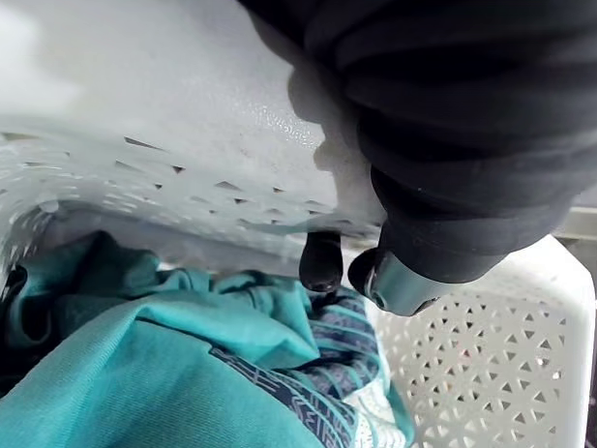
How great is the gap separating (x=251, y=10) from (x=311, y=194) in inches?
1.50

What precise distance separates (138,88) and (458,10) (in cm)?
5.1

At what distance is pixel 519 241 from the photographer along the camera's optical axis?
62mm

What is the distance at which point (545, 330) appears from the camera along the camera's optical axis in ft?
0.545

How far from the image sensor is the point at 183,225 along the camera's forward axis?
0.532ft

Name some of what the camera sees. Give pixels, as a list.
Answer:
- teal garment [137,361]

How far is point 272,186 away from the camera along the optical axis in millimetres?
71

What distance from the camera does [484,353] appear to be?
189mm

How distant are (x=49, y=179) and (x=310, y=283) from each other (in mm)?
103

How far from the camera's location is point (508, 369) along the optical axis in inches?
6.93

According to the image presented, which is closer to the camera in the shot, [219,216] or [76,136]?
[76,136]

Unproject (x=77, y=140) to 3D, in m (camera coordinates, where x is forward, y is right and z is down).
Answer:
(0.068, -0.049, -0.019)

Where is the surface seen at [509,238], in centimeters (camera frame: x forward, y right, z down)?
(6.0, 4.5, 0.3)

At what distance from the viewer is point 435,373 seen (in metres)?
0.208

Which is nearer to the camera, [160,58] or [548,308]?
[160,58]

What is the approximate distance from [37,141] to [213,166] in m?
0.045

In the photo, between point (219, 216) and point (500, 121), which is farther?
point (219, 216)

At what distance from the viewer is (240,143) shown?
62mm
